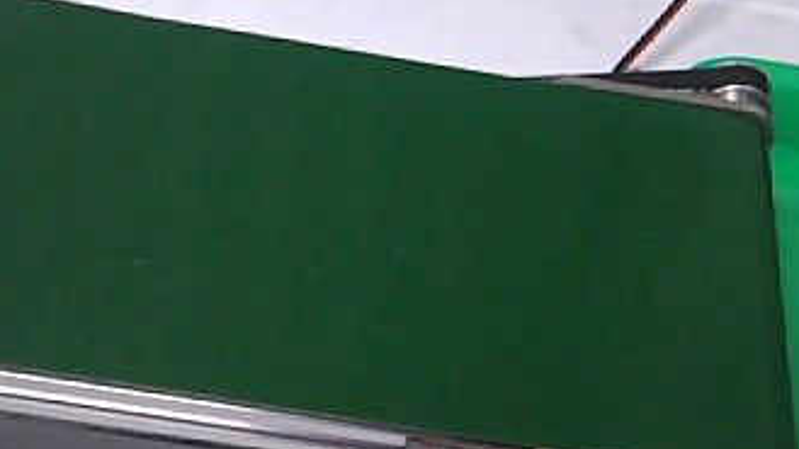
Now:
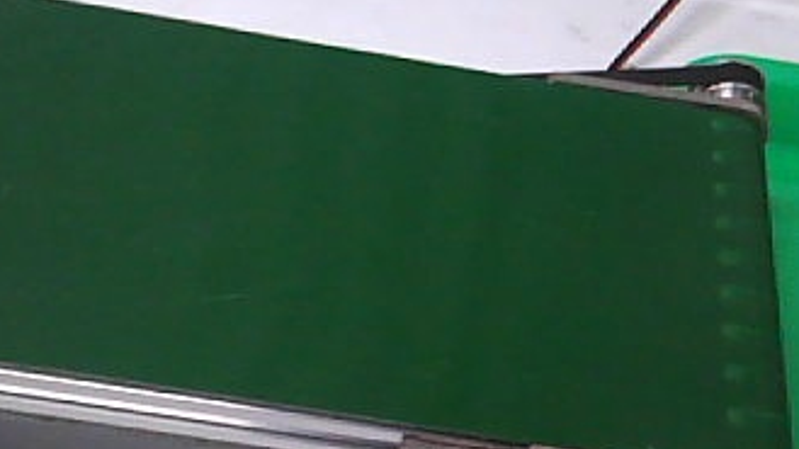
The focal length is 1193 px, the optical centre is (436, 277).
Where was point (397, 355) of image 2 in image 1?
[400, 357]
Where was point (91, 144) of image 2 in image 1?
[94, 145]
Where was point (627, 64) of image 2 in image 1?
[631, 66]
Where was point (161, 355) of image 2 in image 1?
[164, 357]
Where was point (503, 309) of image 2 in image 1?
[507, 311]
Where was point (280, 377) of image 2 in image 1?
[283, 379]
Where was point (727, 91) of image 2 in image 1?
[732, 93]
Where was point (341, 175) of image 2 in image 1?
[344, 177]
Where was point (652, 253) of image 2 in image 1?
[655, 256]
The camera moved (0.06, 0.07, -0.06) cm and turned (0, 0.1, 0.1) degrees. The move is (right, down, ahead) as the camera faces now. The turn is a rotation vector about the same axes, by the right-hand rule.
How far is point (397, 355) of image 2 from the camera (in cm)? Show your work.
Match in image 1: (400, 357)
Lens distortion: small
Corrected for the turn = (400, 357) rotated by (0, -0.1, -0.1) degrees = (398, 357)
Shift in y = 357 - 355 = 2 px, too small to triangulate
Estimated depth ≈ 33.8 cm
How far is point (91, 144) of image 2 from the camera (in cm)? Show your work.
Match in image 1: (94, 145)
Lens distortion: small
Corrected for the turn = (94, 145) rotated by (0, -0.1, -0.1) degrees = (92, 146)
Shift in y = 146 - 144 = 2 px, too small to triangulate
Estimated depth ≈ 37.0 cm
